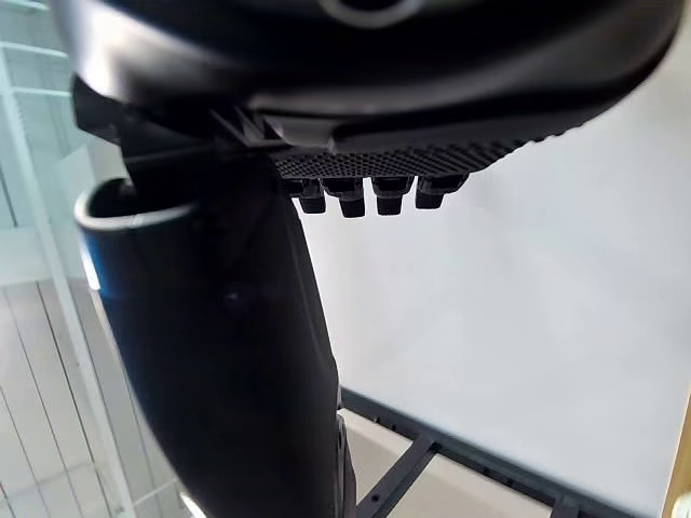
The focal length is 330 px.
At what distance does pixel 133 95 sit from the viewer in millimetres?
45

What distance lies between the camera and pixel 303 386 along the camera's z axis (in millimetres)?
65

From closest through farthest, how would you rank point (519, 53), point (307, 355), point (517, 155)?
point (519, 53), point (307, 355), point (517, 155)

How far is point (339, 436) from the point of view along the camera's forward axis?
0.271ft

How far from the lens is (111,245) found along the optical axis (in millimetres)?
46

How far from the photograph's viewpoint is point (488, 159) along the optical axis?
73mm

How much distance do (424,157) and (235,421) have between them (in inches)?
2.49

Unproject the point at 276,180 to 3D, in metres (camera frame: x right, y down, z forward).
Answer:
(-0.014, -0.015, 0.058)

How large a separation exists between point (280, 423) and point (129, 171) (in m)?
0.05

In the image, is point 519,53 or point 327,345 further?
point 327,345

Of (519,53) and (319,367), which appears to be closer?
(519,53)

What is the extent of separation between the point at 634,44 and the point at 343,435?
99 mm

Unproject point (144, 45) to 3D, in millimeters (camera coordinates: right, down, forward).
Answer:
(-26, -27, 40)

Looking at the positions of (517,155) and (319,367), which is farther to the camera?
(517,155)

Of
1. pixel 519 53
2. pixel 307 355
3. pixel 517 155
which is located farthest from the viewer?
pixel 517 155

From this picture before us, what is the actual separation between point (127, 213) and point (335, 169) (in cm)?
4.2

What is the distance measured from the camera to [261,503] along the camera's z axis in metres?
0.06

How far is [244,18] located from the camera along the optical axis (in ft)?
0.12

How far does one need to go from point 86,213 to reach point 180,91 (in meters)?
0.02

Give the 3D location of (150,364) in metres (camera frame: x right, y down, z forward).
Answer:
(-0.032, 0.016, 0.051)

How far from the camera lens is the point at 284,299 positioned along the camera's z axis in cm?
5.9

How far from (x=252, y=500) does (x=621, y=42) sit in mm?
97

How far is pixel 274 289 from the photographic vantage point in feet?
0.19
